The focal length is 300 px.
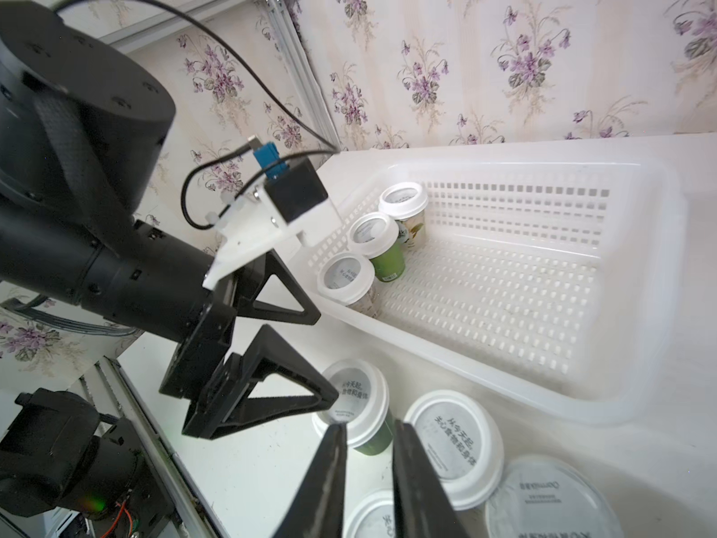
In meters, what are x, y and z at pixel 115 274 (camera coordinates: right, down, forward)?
(-0.124, 0.003, 0.156)

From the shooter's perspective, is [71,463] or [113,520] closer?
[71,463]

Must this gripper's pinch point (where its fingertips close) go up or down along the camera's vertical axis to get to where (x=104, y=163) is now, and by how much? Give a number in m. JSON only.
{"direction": "up", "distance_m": 0.091}

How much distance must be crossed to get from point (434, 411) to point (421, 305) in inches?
6.78

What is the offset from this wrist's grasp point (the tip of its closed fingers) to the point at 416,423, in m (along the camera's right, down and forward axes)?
(0.044, 0.063, 0.139)

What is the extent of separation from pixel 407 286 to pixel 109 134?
14.23 inches

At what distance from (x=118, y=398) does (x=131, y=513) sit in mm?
218

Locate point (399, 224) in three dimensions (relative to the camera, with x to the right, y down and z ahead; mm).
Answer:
(60, -60, 439)

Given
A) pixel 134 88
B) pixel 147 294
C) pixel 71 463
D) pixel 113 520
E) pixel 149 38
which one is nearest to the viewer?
pixel 134 88

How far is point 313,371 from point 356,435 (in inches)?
3.82

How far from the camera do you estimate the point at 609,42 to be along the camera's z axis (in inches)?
18.06

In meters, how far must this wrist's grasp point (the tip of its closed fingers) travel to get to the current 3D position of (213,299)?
0.108

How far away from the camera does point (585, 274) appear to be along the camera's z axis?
1.123ft

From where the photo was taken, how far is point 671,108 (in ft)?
1.503

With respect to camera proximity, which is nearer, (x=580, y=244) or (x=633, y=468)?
(x=633, y=468)

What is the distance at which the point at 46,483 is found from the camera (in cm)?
28.8

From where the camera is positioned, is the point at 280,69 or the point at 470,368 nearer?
the point at 470,368

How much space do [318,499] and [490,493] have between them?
0.186 metres

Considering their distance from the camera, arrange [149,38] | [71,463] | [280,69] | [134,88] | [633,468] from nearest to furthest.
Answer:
1. [134,88]
2. [633,468]
3. [71,463]
4. [149,38]
5. [280,69]

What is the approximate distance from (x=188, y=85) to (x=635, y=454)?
0.851m

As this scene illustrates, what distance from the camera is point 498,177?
1.235 ft

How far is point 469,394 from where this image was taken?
30.5 centimetres

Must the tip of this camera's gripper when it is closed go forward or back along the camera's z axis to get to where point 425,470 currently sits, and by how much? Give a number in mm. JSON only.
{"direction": "back", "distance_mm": 23}

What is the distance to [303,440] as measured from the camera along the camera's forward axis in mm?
337

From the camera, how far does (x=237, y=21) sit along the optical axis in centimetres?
67.4

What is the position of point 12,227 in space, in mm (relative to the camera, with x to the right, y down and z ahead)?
(-154, -17, 136)

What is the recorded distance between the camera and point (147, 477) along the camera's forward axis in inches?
14.39
